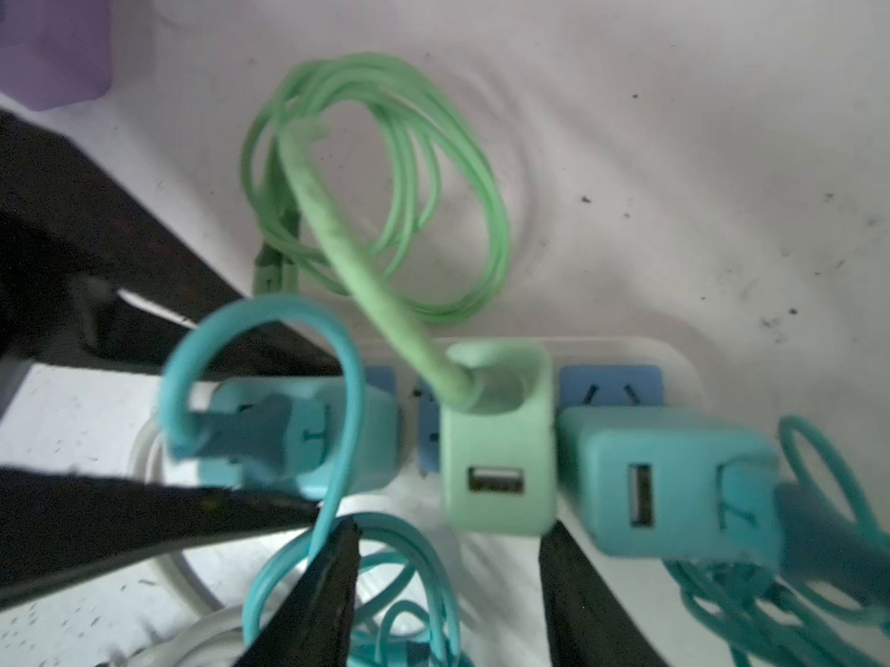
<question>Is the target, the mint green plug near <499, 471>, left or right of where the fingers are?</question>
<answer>Right</answer>
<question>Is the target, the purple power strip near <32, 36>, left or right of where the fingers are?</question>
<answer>Left</answer>
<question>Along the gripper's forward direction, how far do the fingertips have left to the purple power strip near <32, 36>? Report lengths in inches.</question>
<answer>5.1 inches</answer>
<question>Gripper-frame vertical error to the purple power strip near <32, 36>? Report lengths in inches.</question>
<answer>4.6 inches up</answer>
